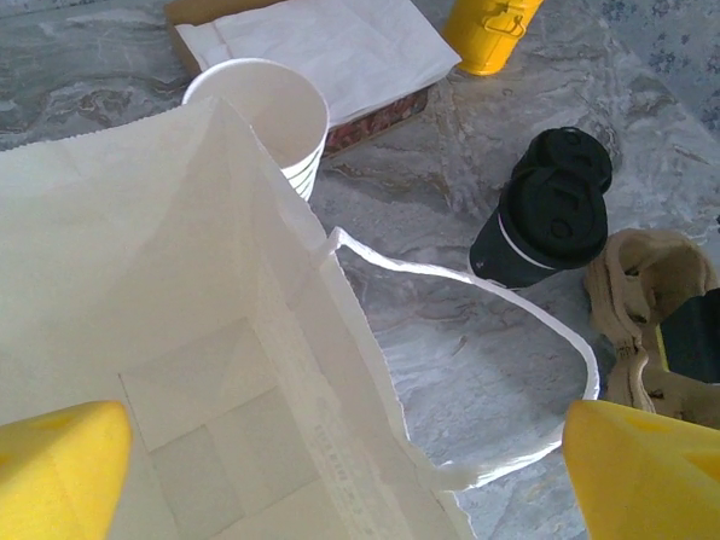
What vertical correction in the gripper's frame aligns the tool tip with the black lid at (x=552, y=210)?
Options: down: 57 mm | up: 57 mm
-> down: 57 mm
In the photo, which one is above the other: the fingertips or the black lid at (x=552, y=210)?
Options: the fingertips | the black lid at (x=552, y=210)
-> the black lid at (x=552, y=210)
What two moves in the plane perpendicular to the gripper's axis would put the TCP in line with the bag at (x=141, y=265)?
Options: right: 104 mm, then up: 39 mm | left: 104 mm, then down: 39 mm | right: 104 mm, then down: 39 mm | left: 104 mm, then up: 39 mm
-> left: 104 mm, then down: 39 mm
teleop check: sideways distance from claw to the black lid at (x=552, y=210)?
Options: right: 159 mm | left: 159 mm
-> right: 159 mm
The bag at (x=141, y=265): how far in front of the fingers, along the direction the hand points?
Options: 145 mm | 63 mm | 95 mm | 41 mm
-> 145 mm
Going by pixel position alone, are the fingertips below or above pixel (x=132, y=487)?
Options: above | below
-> above
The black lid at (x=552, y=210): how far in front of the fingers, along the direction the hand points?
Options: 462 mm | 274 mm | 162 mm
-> 274 mm
